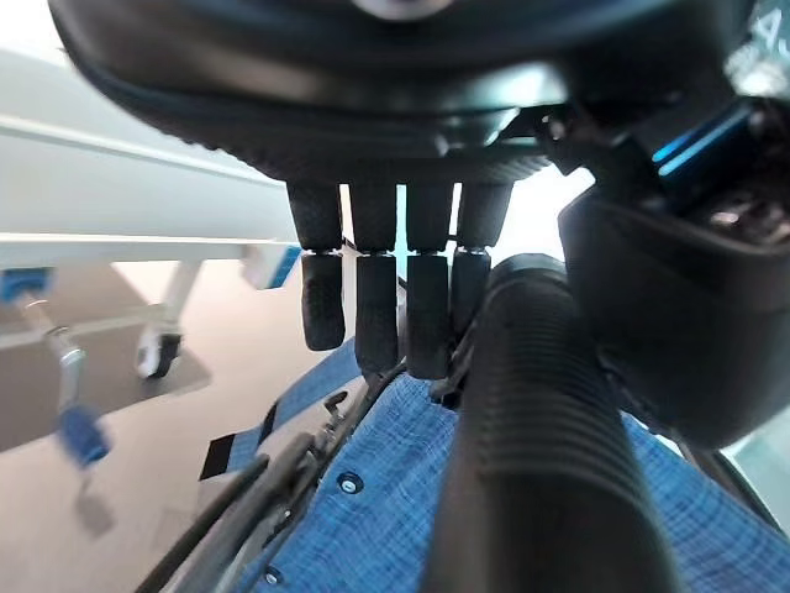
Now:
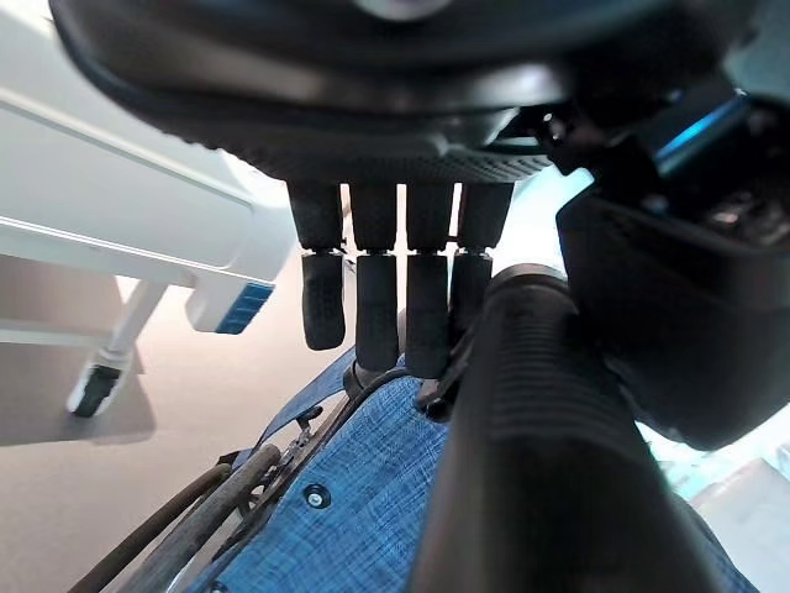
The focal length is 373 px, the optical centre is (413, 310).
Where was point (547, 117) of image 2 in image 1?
on the gripper
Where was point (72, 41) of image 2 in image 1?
on the gripper
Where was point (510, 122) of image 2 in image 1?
on the gripper
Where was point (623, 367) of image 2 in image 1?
on the gripper
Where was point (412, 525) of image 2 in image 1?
hidden
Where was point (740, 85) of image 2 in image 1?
on the gripper
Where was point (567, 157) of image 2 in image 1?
on the gripper
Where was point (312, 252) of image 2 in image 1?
on the gripper
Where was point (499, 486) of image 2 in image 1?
on the gripper
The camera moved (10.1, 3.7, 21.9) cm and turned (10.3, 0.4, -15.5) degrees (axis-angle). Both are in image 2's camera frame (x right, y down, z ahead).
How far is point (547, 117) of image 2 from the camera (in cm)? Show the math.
Same point in image 1: it moves with the camera, so can't triangulate
Depth ≈ 5.8 cm
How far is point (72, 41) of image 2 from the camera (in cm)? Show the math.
Same point in image 1: it moves with the camera, so can't triangulate
Depth ≈ 4.6 cm
